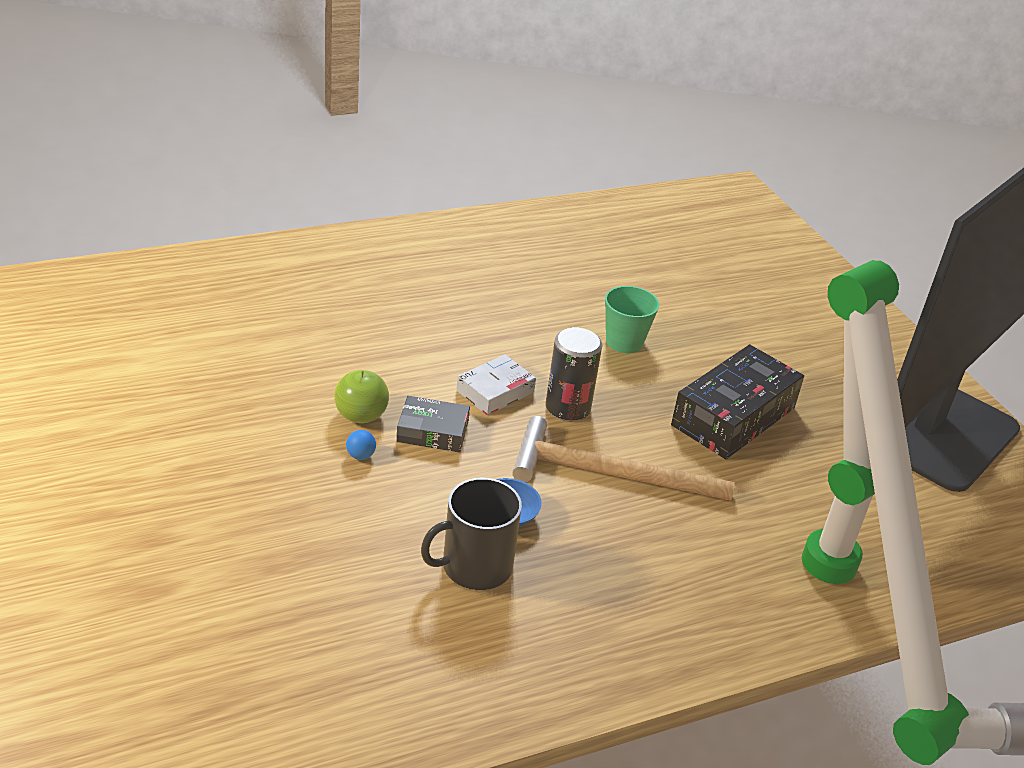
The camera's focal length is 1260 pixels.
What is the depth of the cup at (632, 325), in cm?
198.5
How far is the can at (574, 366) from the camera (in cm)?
180.2
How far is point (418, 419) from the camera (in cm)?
170.8
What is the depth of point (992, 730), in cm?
129.0
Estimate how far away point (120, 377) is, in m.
1.762
